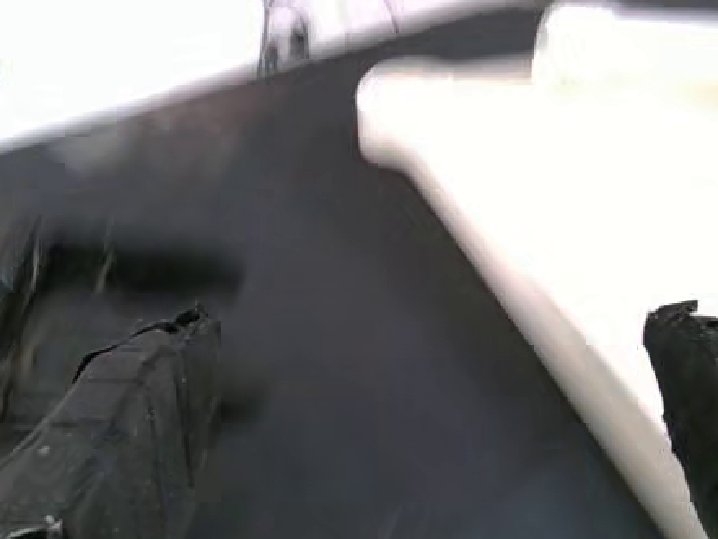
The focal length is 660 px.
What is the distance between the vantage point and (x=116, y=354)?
0.276 feet

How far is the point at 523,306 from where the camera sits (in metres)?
0.284

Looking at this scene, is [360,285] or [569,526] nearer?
[569,526]

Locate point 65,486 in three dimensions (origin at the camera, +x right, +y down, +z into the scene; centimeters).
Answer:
(-2.7, 2.0, 6.2)

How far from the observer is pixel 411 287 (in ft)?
1.009

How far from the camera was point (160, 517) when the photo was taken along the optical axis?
0.258 feet

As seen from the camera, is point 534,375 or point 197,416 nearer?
point 197,416

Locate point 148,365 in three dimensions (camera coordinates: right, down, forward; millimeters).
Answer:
(-25, 12, 80)

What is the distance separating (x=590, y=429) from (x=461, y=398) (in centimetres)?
4.9

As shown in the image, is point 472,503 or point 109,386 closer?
point 109,386

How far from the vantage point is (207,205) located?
36.3 centimetres

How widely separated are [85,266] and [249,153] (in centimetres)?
20.6

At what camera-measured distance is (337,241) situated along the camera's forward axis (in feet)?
1.103

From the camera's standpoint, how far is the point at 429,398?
0.257 metres

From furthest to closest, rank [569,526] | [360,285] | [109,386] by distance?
[360,285], [569,526], [109,386]

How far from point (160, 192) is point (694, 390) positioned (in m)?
0.336

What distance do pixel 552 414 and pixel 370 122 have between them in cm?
22.6

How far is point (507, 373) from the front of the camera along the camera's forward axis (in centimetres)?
26.7

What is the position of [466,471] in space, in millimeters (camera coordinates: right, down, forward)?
(38, 71, 232)

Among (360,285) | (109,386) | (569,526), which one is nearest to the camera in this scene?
(109,386)

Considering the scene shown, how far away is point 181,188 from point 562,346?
0.231 meters

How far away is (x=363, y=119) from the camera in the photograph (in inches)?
16.36

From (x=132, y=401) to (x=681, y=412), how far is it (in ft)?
0.235
